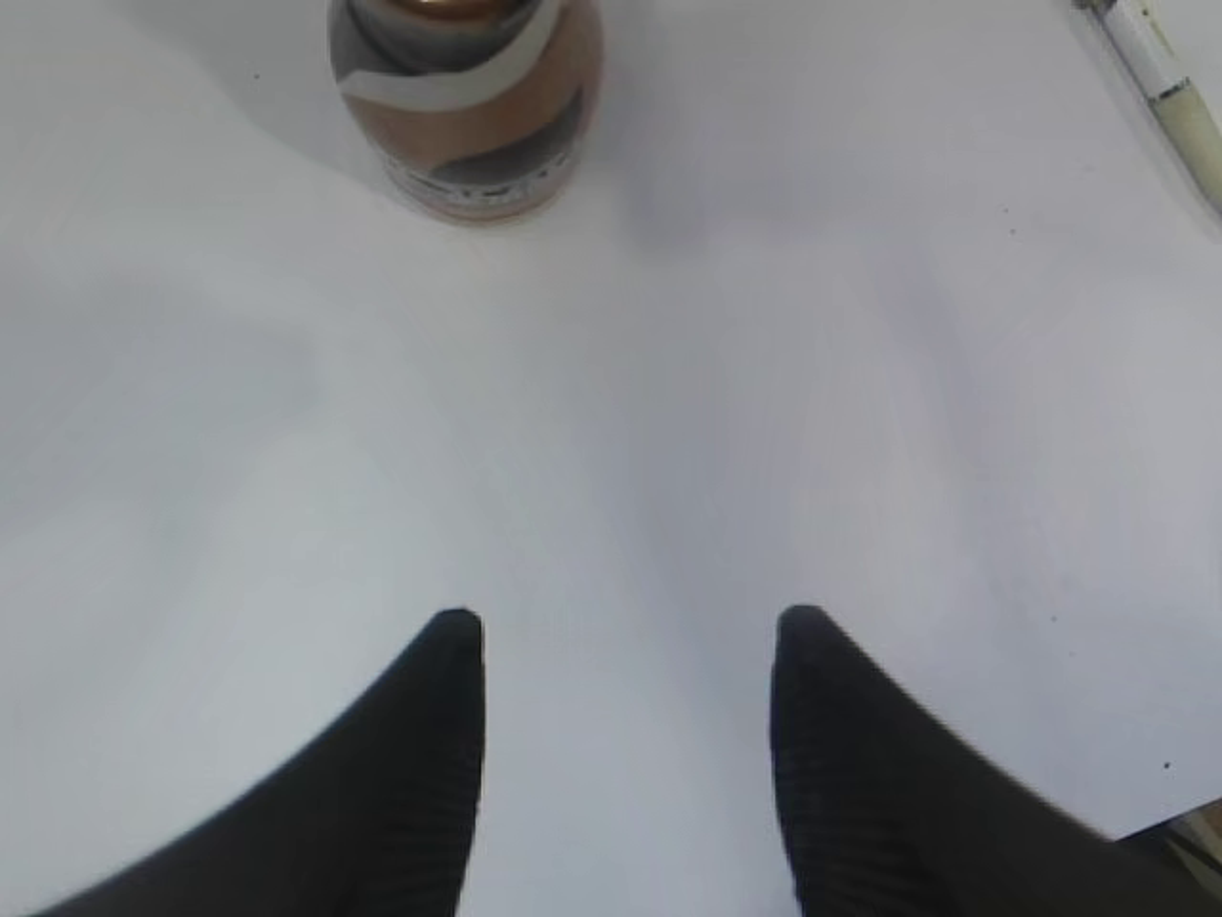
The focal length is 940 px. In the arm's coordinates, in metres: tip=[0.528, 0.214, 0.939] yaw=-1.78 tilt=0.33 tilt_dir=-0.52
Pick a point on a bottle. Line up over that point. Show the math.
Bottle: at (472, 94)
Going straight down, the gripper lands at: (566, 502)
Offset right in the image: about -0.022 m
Offset up in the image: about 0.090 m
Image right, in the arm's axes = (cos(yaw), sin(yaw)) = (cos(-1.78), sin(-1.78)) = (-0.208, -0.978)
Image up, in the arm's axes = (-sin(yaw), cos(yaw)) = (0.978, -0.208)
Move = offset right * image right + offset up * image up = -0.022 * (-0.208, -0.978) + 0.090 * (0.978, -0.208) = (0.093, 0.003) m
Goal = tip + move = (0.528, 0.214) + (0.093, 0.003) = (0.621, 0.217) m
Length of the move = sqrt(0.093^2 + 0.003^2) = 0.093 m
Lined up before the move (within 0.02 m)? 0.093 >= 0.02, so no
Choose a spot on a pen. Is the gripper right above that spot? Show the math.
Pen: at (1177, 104)
Going straight down, the gripper lands at: (566, 502)
Offset right in the image: about 0.188 m
Offset up in the image: about 0.123 m
Image right, in the arm's axes = (cos(yaw), sin(yaw)) = (cos(-1.78), sin(-1.78)) = (-0.208, -0.978)
Image up, in the arm's axes = (-sin(yaw), cos(yaw)) = (0.978, -0.208)
Move = offset right * image right + offset up * image up = 0.188 * (-0.208, -0.978) + 0.123 * (0.978, -0.208) = (0.081, -0.209) m
Goal = tip + move = (0.528, 0.214) + (0.081, -0.209) = (0.609, 0.005) m
Length of the move = sqrt(0.081^2 + (-0.209)^2) = 0.224 m
Lined up (within 0.02 m)? 0.224 >= 0.02, so no
